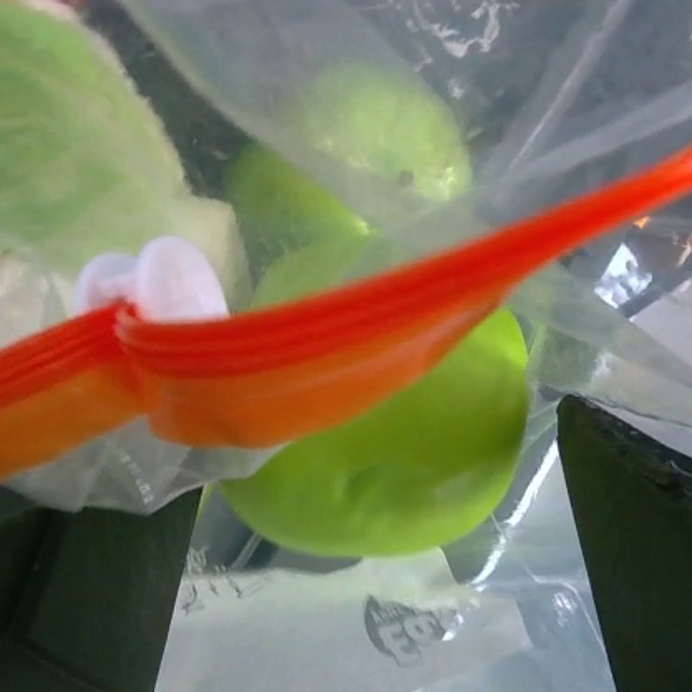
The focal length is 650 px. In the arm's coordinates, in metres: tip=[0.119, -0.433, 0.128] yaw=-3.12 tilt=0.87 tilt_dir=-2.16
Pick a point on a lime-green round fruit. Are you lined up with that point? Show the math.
Lime-green round fruit: pixel (405, 478)
Spot straight below the gripper: (387, 411)
Gap right in the picture ~ -0.007 m, ignoring height (the point only appears right of the landing spot because of the viewpoint)
Gap up in the picture ~ -0.008 m
Picture right, in the arm's axes = (cos(yaw), sin(yaw)) = (cos(-3.12), sin(-3.12)) = (-1.000, -0.022)
Picture up, in the arm's axes = (-sin(yaw), cos(yaw)) = (0.022, -1.000)
Move = gap right * picture right + gap up * picture up = -0.007 * (-1.000, -0.022) + (-0.008) * (0.022, -1.000) = (0.007, 0.008) m
New position = tip + move = (0.119, -0.433) + (0.007, 0.008) = (0.126, -0.425) m
Distance to move = sqrt(0.007**2 + 0.008**2) = 0.011 m
Lined up (within 0.02 m)? 0.011 < 0.02, so yes
